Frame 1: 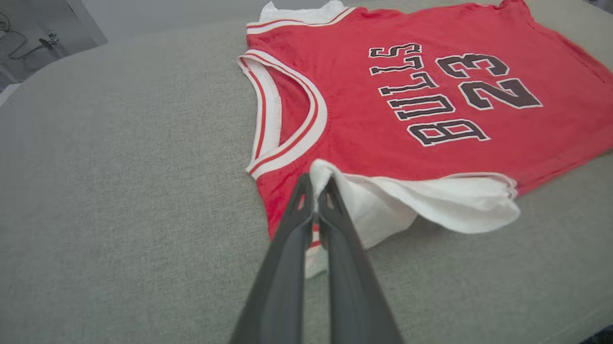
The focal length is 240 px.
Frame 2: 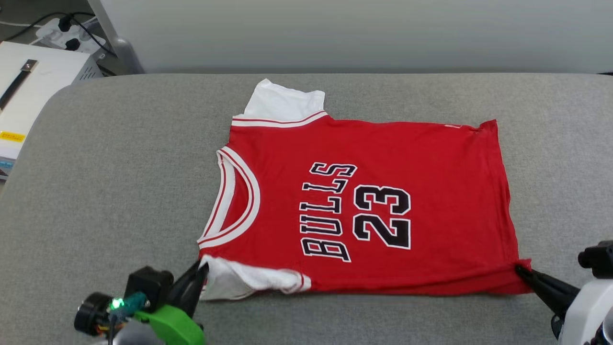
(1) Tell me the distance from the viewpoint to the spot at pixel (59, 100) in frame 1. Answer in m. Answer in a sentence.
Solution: Its depth is about 0.262 m.
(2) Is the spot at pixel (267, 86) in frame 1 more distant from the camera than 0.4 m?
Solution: Nope.
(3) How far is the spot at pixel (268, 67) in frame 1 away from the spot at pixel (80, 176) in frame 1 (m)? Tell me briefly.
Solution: Around 0.209 m.
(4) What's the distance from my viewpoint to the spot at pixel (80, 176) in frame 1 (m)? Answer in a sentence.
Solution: I'd estimate 0.199 m.
